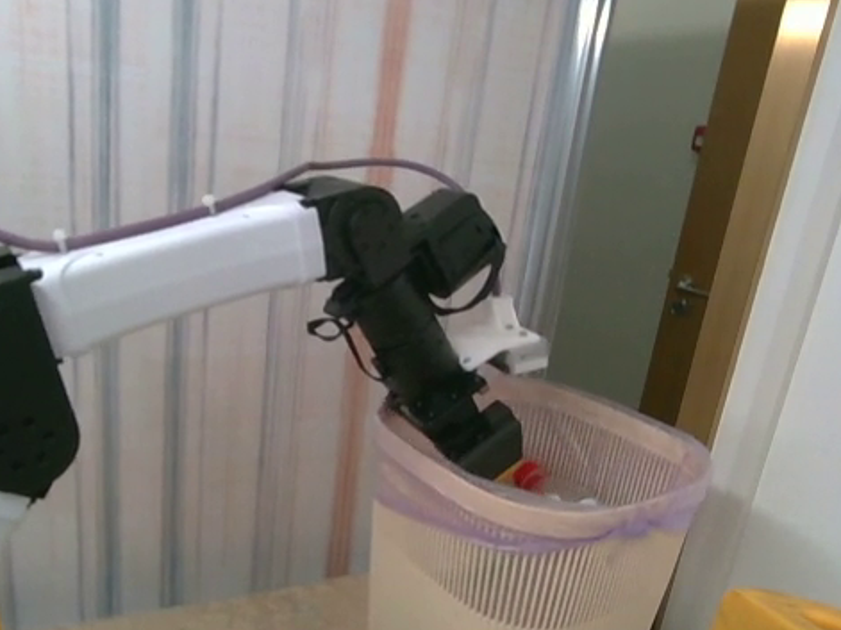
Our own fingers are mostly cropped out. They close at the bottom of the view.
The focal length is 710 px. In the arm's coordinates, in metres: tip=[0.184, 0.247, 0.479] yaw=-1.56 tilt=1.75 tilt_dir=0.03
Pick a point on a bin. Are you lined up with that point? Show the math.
Bin: pixel (516, 598)
Going straight down, the gripper lands: below the picture
Gap right in the picture: about 0.142 m
Gap up in the picture: about 0.357 m
Picture right, in the arm's axes = (cos(yaw), sin(yaw)) = (cos(-1.56), sin(-1.56)) = (0.011, -1.000)
Picture up, in the arm's axes = (-sin(yaw), cos(yaw)) = (1.000, 0.011)
Move = gap right * picture right + gap up * picture up = 0.142 * (0.011, -1.000) + 0.357 * (1.000, 0.011) = (0.359, -0.138) m
Goal = tip + move = (0.184, 0.247) + (0.359, -0.138) = (0.543, 0.109) m
Distance to move = sqrt(0.359^2 + (-0.138)^2) = 0.385 m
Lined up (within 0.02 m)? 0.385 >= 0.02, so no
